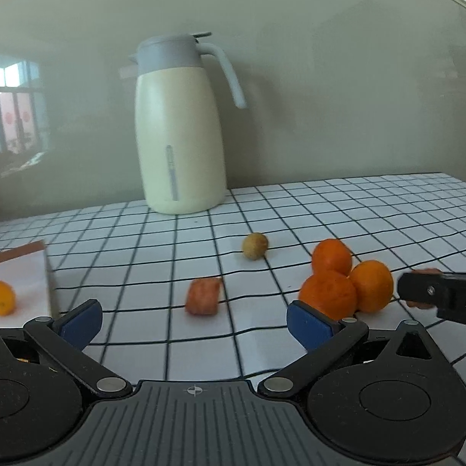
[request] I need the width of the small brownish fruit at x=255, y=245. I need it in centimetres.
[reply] 2.7
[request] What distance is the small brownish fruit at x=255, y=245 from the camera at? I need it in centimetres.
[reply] 27.1
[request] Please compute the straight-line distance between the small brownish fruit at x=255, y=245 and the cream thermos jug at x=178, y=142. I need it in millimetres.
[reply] 189
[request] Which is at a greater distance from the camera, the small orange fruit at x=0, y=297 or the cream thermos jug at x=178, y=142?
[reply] cream thermos jug
